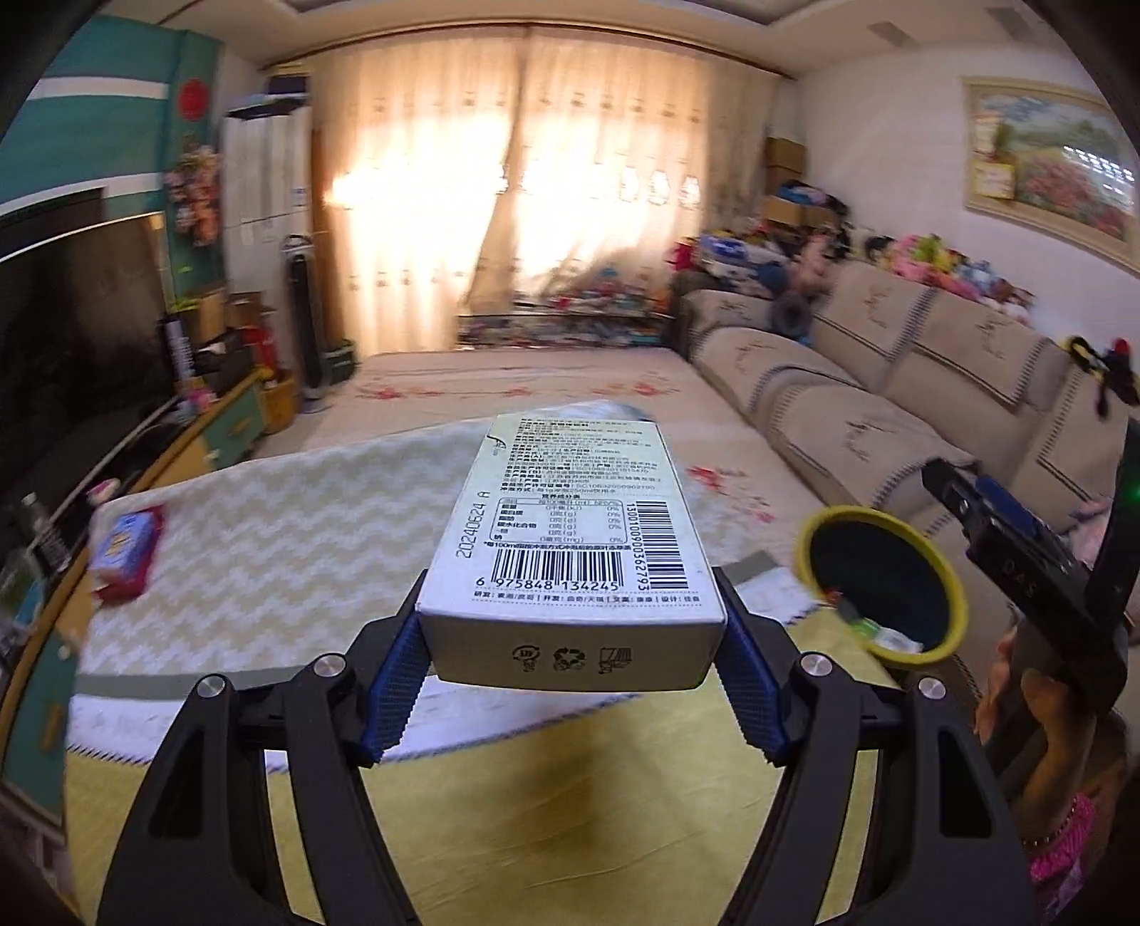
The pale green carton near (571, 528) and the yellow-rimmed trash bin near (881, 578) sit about 21.2 in from each other.
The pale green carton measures 2.7 in across.
